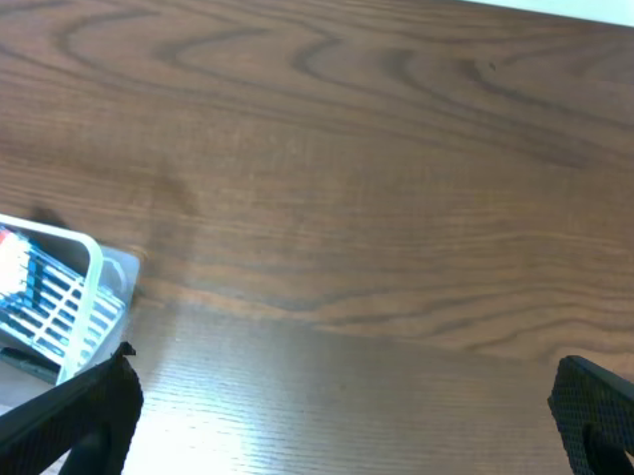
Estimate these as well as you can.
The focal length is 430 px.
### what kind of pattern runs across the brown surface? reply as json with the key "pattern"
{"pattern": "wood grain"}

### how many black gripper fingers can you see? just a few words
two fingers

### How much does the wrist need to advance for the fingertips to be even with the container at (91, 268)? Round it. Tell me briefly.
Around 20 cm to go.

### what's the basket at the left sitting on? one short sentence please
it's sitting on a brown wooden tabletop.

